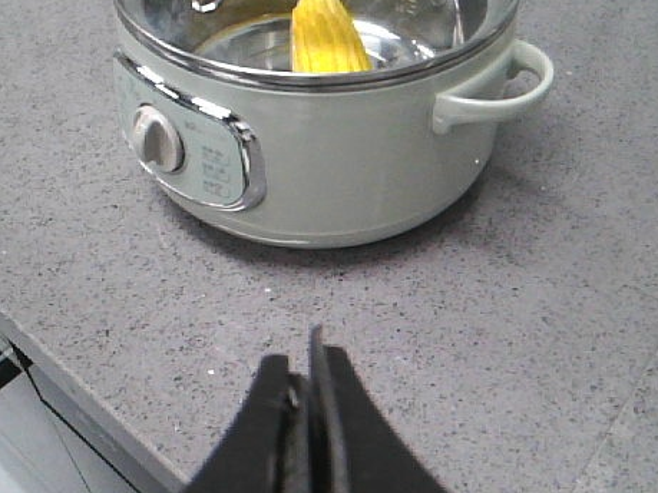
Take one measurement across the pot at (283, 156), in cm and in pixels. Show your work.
Actual span ≈ 23.6 cm
Edges: (115, 66), (551, 66)
Apparent span = 551 - 115 = 436 px
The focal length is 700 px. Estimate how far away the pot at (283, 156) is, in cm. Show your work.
Depth = focal length * actual span / apparent span = 700 * 23.6 / 436 = 37.9 cm
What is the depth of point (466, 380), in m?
0.38
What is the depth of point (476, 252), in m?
0.44
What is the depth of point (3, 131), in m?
0.53
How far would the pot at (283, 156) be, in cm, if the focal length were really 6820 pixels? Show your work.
Depth = focal length * actual span / apparent span = 6820 * 23.6 / 436 = 369.2 cm
